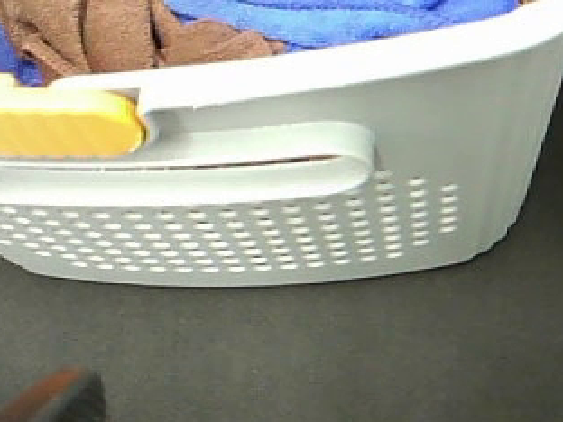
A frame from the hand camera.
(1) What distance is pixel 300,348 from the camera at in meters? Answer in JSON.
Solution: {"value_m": 0.366}
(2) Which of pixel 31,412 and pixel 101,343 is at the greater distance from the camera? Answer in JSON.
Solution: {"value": "pixel 101,343"}
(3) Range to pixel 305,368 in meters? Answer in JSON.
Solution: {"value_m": 0.362}
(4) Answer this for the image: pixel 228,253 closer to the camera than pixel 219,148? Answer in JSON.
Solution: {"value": false}
